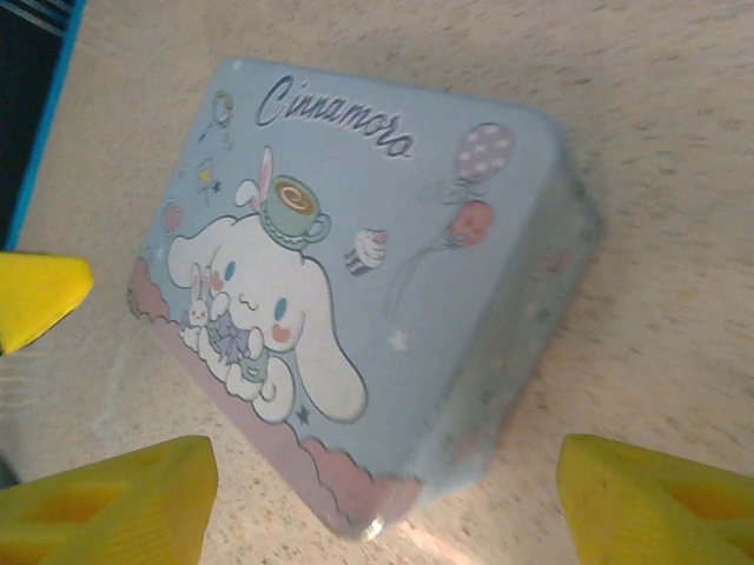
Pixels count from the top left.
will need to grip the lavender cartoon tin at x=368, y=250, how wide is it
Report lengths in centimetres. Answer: I'd put it at 12.6 centimetres.
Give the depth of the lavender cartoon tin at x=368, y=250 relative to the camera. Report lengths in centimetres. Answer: Close to 14.0 centimetres.
